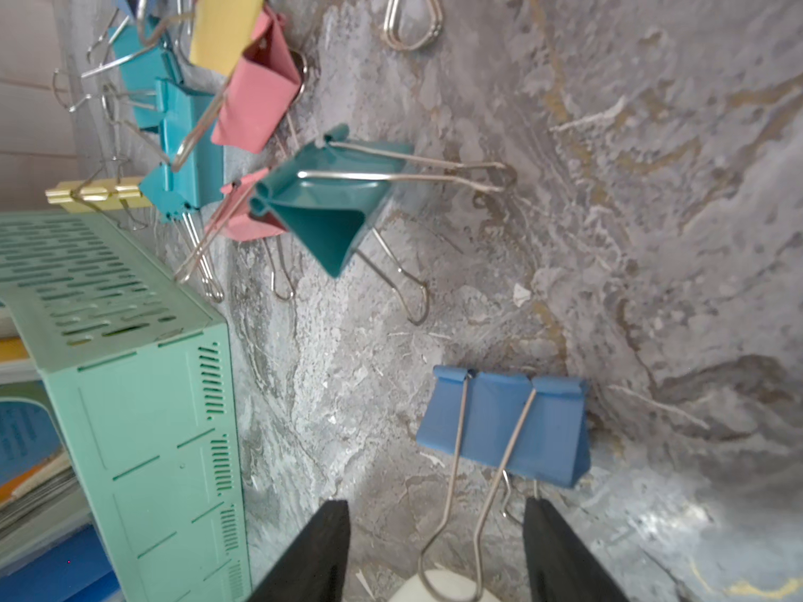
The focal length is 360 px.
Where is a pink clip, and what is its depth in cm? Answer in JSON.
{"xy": [266, 81], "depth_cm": 13.0}
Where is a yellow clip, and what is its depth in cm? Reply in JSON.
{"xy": [212, 21], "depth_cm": 14.2}
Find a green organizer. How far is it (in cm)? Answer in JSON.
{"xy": [124, 340], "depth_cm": 21.1}
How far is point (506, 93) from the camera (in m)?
0.096
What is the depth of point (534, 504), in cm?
9.2
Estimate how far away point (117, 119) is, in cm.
27.3
